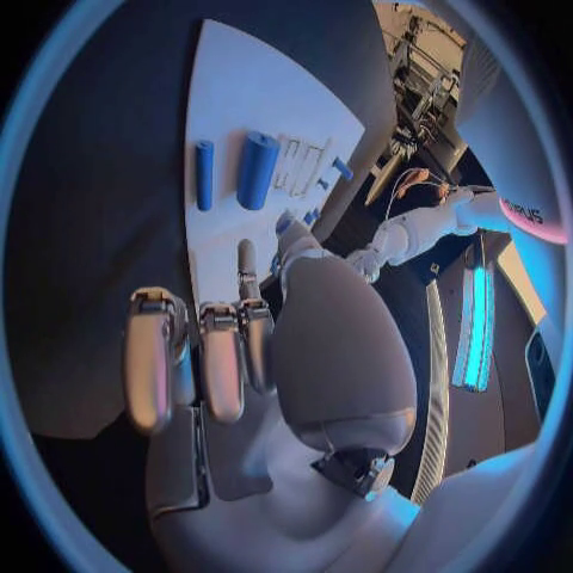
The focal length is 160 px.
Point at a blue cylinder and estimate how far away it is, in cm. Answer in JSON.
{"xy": [259, 149], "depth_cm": 11.5}
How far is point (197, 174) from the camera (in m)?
0.105
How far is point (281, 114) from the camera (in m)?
0.131
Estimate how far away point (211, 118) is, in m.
0.090
